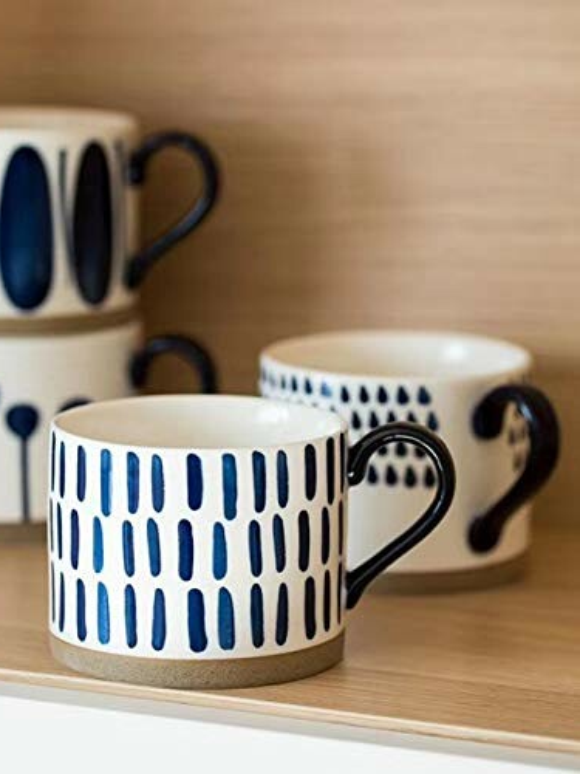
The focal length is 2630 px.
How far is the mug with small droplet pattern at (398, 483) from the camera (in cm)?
88.5
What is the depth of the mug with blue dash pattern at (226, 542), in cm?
79.2
